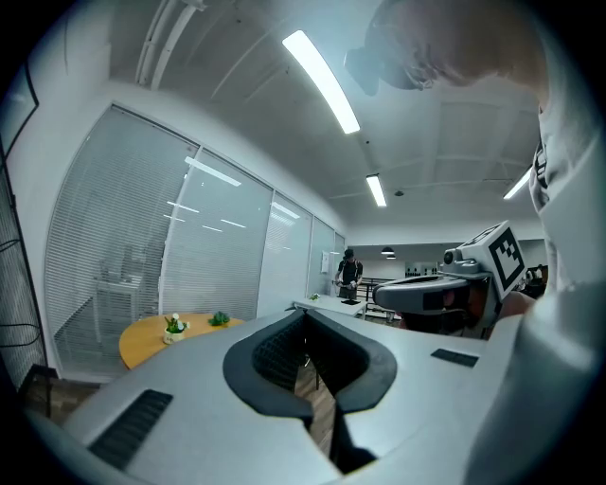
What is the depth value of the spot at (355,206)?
4.6 m
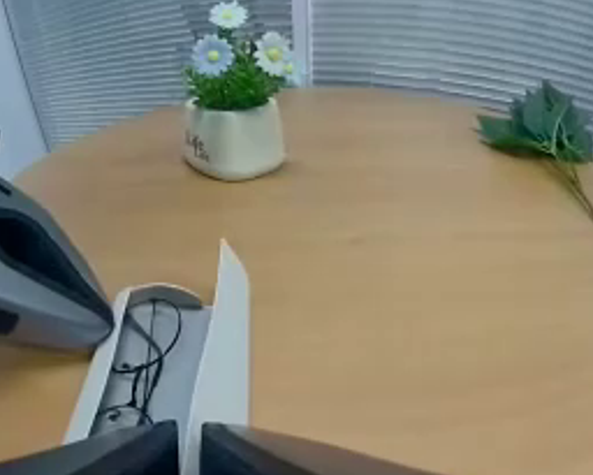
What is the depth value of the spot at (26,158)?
1.3 m
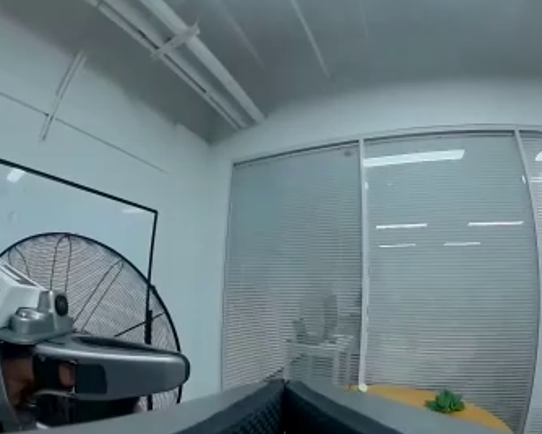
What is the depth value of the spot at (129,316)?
1.4 m
